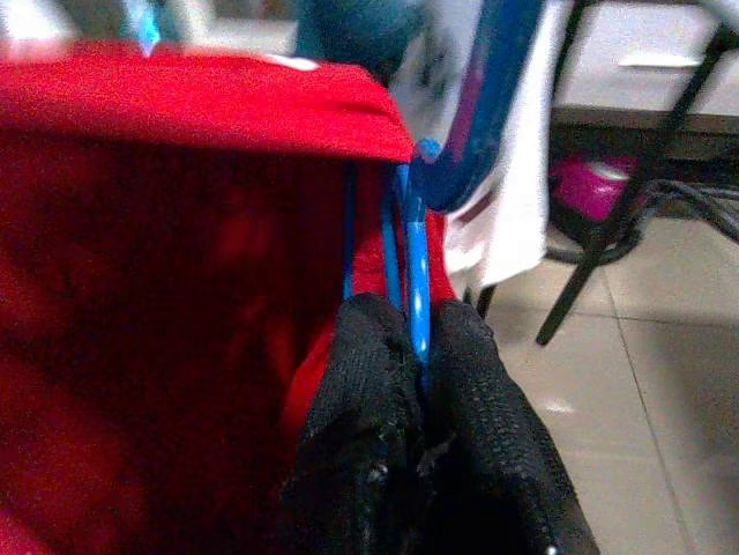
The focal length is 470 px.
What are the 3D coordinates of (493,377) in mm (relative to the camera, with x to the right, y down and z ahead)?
(19, 15, 67)

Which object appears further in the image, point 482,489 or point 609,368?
point 609,368

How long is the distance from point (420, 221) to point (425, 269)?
12mm

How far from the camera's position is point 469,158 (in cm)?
6.3

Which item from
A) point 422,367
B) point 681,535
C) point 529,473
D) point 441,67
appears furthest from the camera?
point 681,535

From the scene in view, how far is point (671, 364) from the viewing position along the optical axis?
0.910 m

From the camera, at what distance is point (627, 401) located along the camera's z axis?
0.867m

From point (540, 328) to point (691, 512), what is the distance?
1.250 feet

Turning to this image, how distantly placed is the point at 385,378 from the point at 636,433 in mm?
952

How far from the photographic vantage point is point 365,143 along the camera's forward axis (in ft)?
0.347

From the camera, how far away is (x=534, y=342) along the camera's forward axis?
95.2 centimetres

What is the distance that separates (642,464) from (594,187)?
0.553 meters

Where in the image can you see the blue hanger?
[418, 272]

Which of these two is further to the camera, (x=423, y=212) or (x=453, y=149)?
(x=423, y=212)

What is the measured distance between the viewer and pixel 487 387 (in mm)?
65

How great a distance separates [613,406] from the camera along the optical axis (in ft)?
2.834

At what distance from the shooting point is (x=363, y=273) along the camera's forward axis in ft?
0.429

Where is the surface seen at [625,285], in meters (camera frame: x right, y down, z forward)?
(0.594, 0.026, 1.044)
